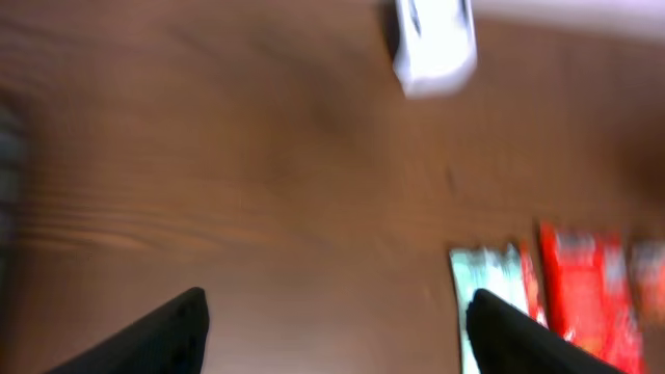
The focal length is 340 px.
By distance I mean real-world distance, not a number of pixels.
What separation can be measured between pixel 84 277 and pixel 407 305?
0.318 m

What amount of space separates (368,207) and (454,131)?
154mm

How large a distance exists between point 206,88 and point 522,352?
0.386 meters

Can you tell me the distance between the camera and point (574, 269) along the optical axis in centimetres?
38.8

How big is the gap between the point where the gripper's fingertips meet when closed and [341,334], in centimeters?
27.2

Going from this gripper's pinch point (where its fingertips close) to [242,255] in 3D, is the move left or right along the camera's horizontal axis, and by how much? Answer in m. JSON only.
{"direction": "left", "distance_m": 0.093}

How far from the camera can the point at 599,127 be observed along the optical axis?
1.555 feet

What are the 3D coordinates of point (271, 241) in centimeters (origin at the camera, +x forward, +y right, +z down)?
(35.0, -6.6, 5.6)

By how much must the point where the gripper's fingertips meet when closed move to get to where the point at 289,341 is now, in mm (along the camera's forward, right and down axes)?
(236, -44, 117)

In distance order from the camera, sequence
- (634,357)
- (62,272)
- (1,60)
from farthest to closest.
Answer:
(634,357)
(1,60)
(62,272)

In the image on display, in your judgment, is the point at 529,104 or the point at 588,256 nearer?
the point at 588,256

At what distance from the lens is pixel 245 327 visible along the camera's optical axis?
326mm

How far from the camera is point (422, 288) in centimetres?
36.9

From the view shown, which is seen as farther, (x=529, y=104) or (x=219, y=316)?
(x=529, y=104)

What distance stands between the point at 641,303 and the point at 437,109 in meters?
0.348

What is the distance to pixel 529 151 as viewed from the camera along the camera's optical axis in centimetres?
44.1

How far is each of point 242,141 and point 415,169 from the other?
201 mm

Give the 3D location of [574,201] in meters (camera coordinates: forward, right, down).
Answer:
(0.436, 0.311, 0.017)

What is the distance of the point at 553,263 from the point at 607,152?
0.200m

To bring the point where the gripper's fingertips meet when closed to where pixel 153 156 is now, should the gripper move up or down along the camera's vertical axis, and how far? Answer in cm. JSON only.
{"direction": "up", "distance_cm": 6.6}

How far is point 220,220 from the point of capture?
34.5cm

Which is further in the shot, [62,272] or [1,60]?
[1,60]

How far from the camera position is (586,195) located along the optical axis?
0.442m

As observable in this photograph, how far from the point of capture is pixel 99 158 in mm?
337

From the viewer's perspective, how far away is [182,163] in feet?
1.154

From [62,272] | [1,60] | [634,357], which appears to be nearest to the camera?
[62,272]

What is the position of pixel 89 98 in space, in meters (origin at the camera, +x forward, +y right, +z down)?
(0.349, -0.257, -0.094)
